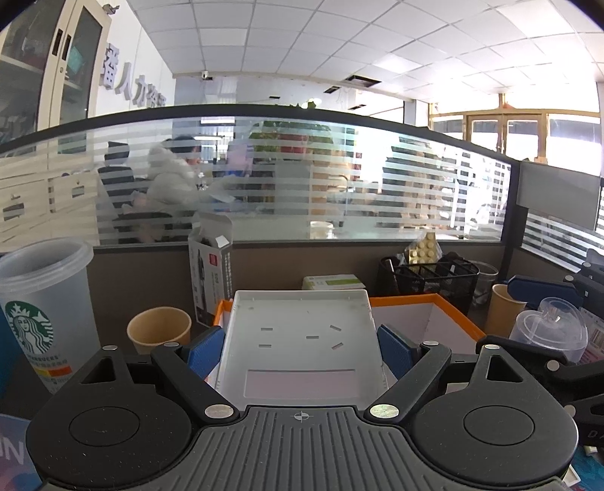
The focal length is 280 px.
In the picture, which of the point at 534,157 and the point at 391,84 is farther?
the point at 391,84

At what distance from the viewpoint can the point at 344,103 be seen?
469.9 cm

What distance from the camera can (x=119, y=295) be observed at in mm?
408

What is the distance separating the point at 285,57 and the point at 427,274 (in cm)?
414.9

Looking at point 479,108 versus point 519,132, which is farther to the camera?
point 479,108

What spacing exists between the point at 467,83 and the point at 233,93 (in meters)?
3.87

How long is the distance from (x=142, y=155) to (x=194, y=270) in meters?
0.20

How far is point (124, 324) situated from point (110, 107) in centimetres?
232.3

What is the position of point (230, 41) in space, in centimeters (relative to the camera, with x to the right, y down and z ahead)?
(-91.5, -275.1, 266.9)

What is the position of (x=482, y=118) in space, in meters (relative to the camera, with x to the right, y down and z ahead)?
(3.011, -2.375, 3.577)

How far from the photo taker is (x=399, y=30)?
2136mm

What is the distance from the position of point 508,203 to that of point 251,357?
2.339ft

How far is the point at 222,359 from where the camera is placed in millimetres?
134

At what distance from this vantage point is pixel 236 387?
0.12 meters

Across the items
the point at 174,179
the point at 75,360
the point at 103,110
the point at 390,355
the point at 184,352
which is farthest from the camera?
the point at 103,110

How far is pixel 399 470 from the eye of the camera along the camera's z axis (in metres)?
0.04

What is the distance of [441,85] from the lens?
11.707 feet

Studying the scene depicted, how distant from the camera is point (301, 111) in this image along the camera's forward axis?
397 mm

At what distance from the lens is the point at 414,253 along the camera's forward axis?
50.5 cm

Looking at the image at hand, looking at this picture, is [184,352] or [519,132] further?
[519,132]

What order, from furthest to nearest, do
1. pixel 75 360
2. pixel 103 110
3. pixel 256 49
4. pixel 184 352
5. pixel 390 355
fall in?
pixel 256 49
pixel 103 110
pixel 75 360
pixel 390 355
pixel 184 352

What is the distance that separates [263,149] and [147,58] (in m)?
3.36

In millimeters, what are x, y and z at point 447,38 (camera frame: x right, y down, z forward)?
(1570, -2402, 2020)
